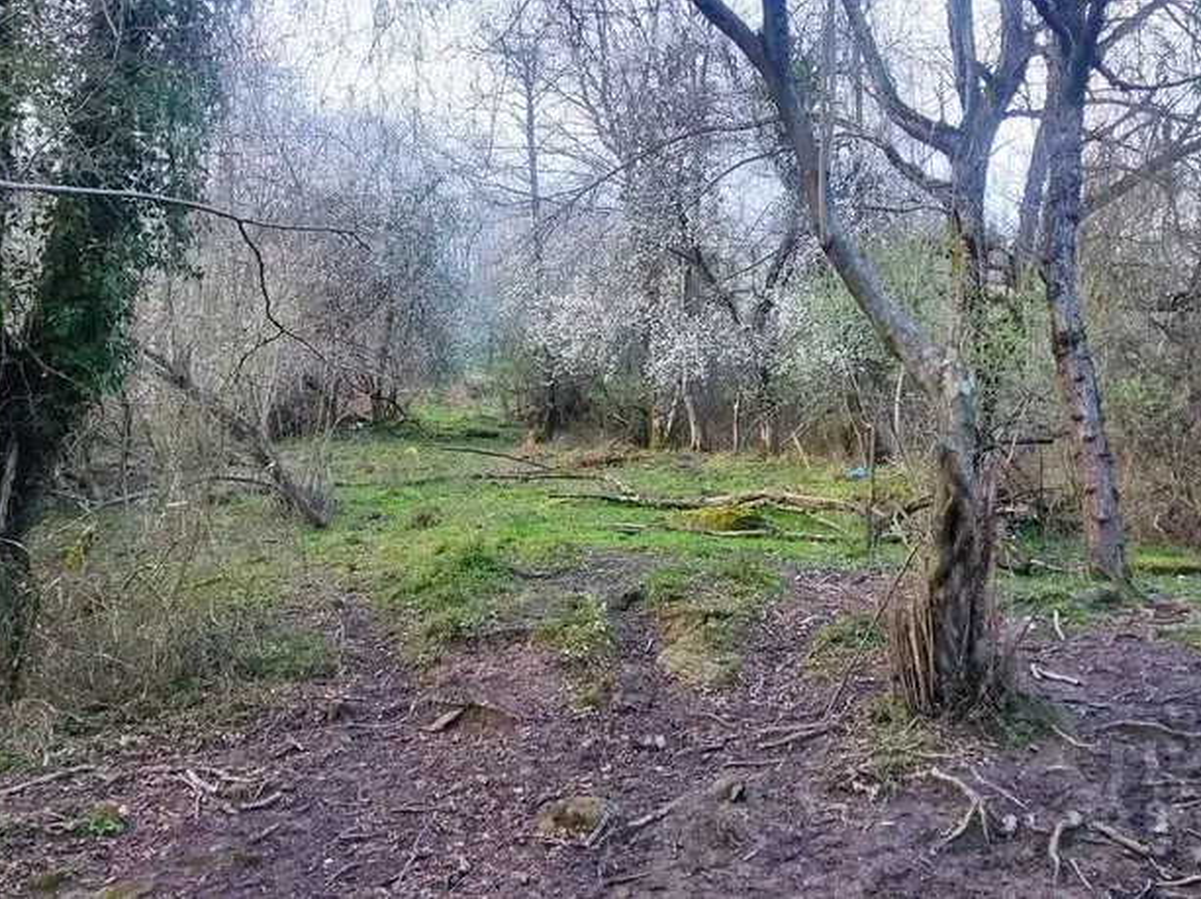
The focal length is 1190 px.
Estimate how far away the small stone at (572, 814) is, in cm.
457.8
